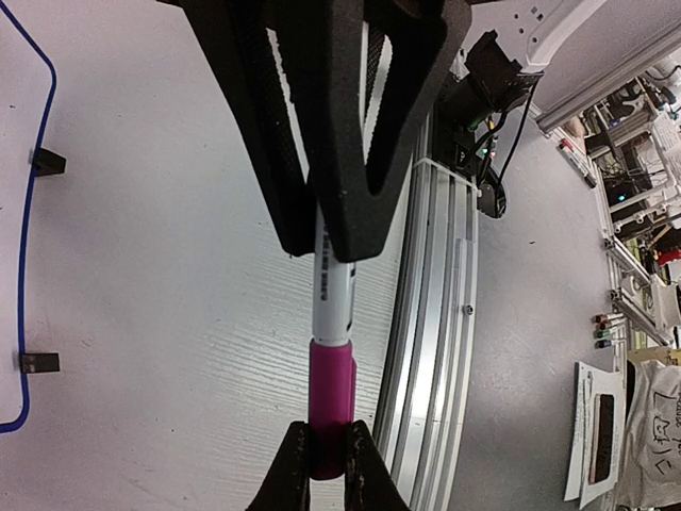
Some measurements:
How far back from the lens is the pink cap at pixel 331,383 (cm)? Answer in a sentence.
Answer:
In this image, the depth of the pink cap at pixel 331,383 is roughly 8.5 cm.
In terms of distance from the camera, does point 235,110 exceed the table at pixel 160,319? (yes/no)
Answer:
no
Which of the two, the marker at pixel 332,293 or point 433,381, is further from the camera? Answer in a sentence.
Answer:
Checking the marker at pixel 332,293 against point 433,381, the farther from the camera turns out to be point 433,381.
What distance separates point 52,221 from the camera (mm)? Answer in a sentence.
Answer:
Point 52,221 has a depth from the camera of 231 mm.
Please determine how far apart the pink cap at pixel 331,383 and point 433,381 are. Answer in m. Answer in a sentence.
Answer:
Measured point to point, the pink cap at pixel 331,383 and point 433,381 are 0.284 m apart.
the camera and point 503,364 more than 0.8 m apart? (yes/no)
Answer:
no
